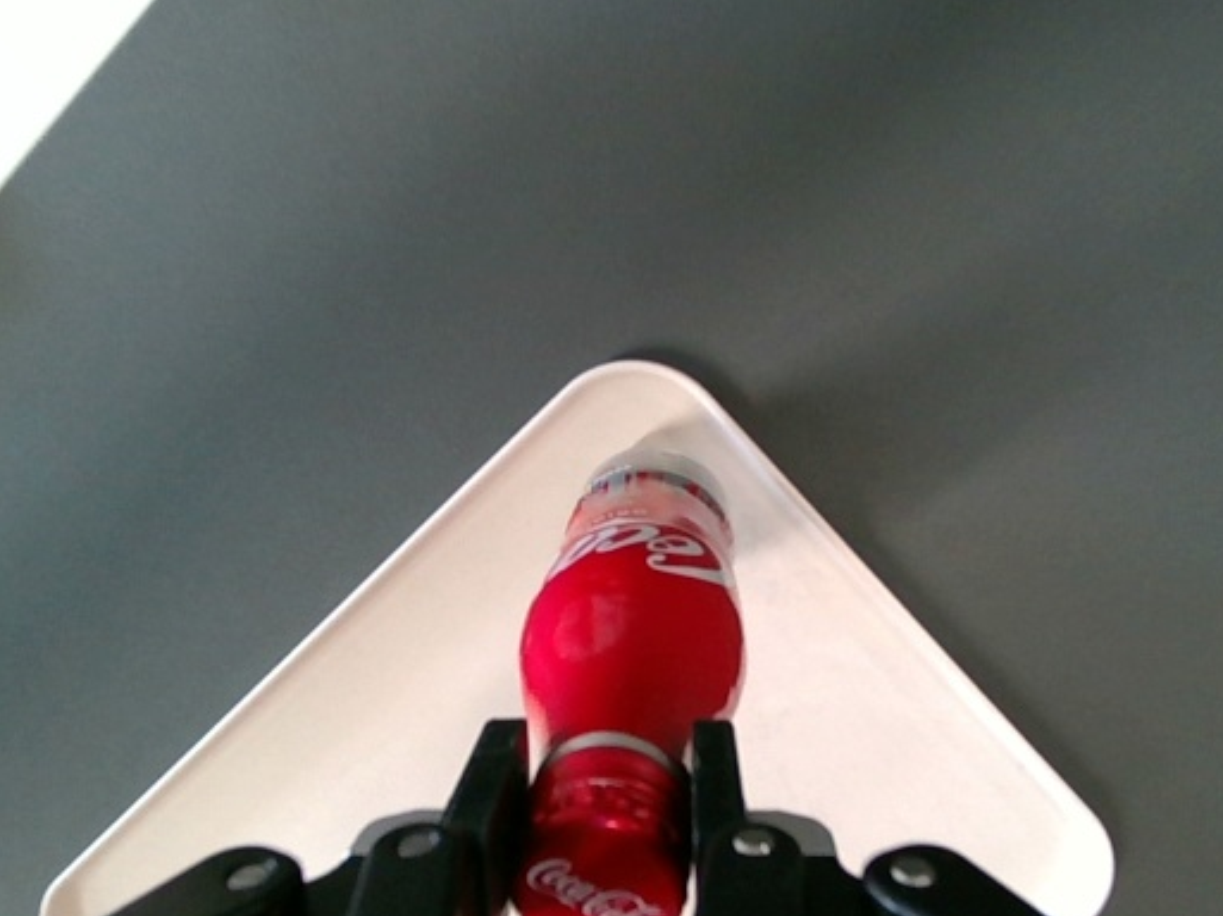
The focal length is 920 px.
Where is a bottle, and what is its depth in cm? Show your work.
Position in the image: (635, 633)
Opposite edges: (526, 703), (731, 709)
Apparent size = sqrt((731 - 526)^2 + (709 - 703)^2) = 205 px
Actual size ≈ 3.9 cm
Depth = focal length * actual size / apparent size = 920 * 3.9 / 205 = 17.5 cm
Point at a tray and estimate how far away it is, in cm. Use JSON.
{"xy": [868, 735], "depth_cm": 32.9}
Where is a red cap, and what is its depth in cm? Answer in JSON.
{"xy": [609, 859], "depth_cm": 12.4}
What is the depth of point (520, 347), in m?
0.324
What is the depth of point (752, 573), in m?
0.324
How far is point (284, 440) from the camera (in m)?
0.342
